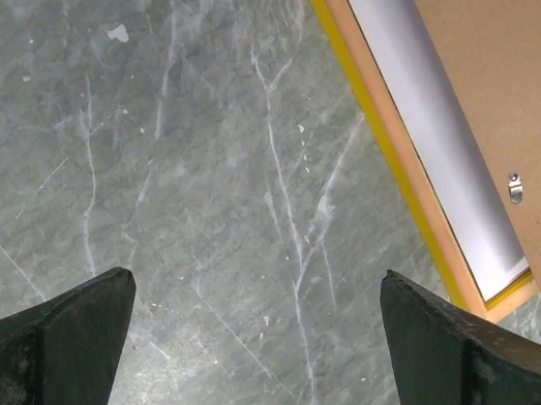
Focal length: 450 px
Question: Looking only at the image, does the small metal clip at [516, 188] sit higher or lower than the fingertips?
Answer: Higher

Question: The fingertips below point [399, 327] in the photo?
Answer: No

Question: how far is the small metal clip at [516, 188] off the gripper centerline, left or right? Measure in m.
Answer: Right by 0.175 m

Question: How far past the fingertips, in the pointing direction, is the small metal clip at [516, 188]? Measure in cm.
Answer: 13.6 cm

